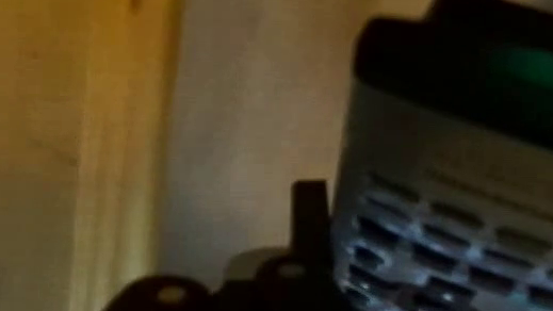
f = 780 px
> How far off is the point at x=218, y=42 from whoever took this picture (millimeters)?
330
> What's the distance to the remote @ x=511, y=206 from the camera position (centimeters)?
10.1
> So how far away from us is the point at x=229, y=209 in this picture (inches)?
13.7
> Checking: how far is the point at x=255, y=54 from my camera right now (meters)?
0.330
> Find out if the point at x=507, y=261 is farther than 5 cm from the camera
Yep.
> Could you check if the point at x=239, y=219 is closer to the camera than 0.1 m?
Nope.
